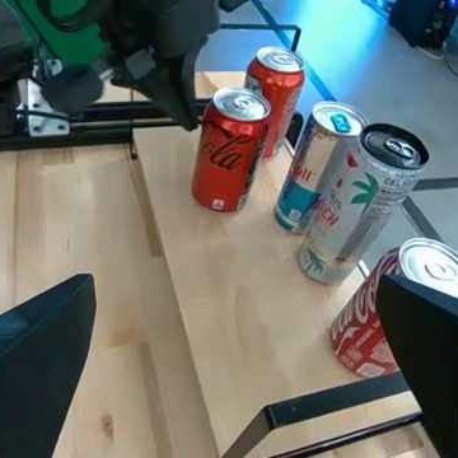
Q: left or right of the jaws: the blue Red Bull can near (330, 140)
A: right
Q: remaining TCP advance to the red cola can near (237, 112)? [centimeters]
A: 28.9 cm
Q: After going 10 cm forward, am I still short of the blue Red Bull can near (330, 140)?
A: yes
